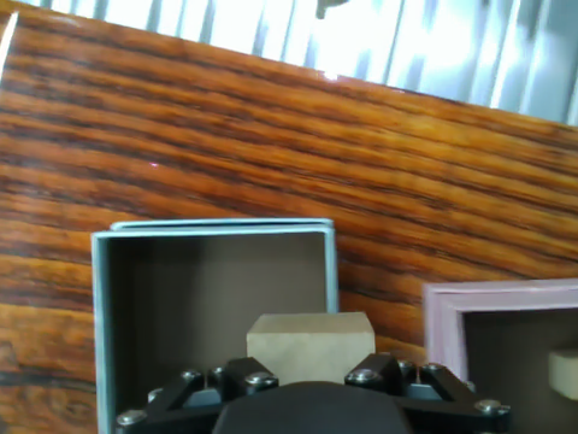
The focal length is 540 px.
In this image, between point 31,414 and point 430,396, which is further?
point 31,414

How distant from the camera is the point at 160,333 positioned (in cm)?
40.1

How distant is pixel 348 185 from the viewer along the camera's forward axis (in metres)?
0.40

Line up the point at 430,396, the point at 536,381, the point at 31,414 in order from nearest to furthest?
the point at 430,396, the point at 536,381, the point at 31,414

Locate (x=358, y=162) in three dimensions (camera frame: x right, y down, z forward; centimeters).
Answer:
(5.1, -4.0, 39.8)

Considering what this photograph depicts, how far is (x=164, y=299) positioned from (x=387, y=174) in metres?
0.19

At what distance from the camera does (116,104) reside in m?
0.40

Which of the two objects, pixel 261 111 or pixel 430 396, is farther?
pixel 261 111

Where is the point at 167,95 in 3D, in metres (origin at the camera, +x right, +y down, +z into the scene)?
(-0.088, -0.088, 0.402)

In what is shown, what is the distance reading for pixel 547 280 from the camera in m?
0.39

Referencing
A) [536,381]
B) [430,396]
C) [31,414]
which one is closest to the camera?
[430,396]

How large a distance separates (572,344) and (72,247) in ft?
1.22

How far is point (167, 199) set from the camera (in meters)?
0.41

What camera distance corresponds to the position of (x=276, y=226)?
33.9 centimetres

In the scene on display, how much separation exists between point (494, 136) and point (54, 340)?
356mm

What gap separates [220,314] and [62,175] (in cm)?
15.3

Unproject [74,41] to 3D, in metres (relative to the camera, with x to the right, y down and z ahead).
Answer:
(-0.154, -0.126, 0.403)

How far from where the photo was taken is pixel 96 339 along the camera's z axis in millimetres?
336

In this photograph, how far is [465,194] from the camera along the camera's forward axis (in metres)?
0.39

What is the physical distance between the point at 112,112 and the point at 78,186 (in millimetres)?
59

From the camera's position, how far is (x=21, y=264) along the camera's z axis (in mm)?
412
